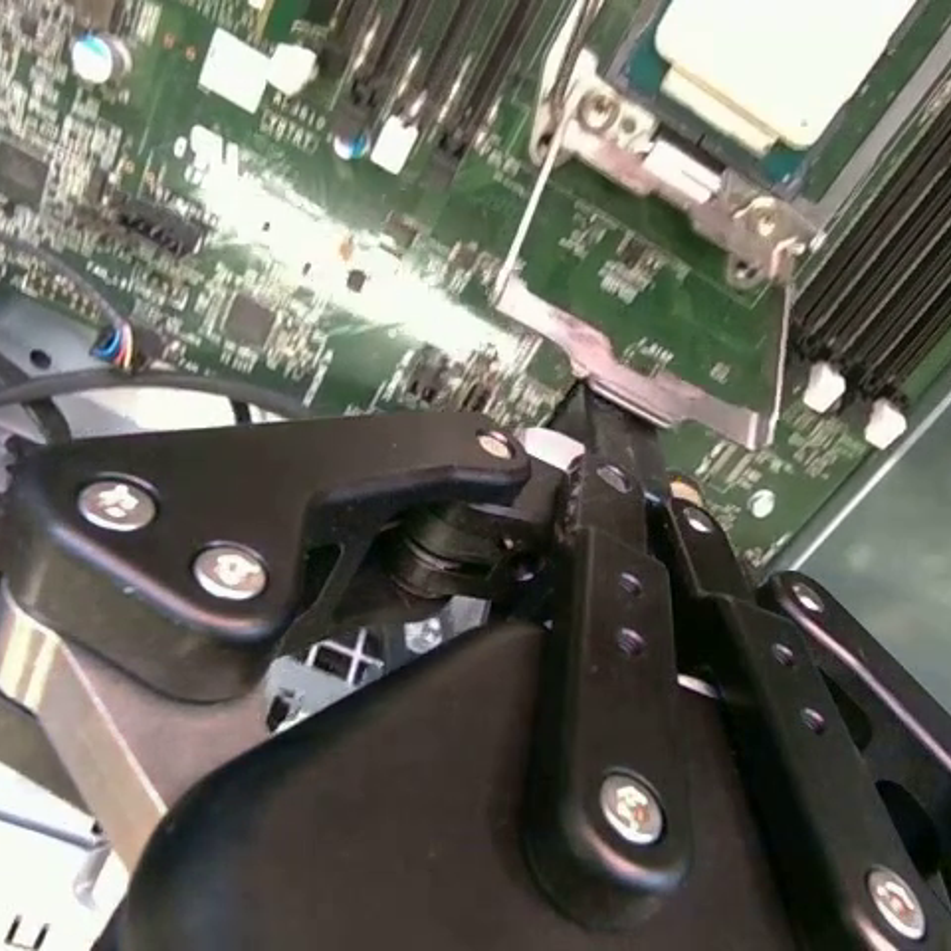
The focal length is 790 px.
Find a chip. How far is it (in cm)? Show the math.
Location: (20, 177)
Edge pixels: (6, 200), (29, 155)
Apparent span = sqrt((29 - 6)^2 + (200 - 155)^2) = 51 px
True span ≈ 1.2 cm
Depth = focal length * true span / apparent span = 790 * 1.2 / 51 = 18.6 cm
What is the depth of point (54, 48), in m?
0.17
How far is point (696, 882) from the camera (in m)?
0.07
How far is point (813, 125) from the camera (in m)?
0.17
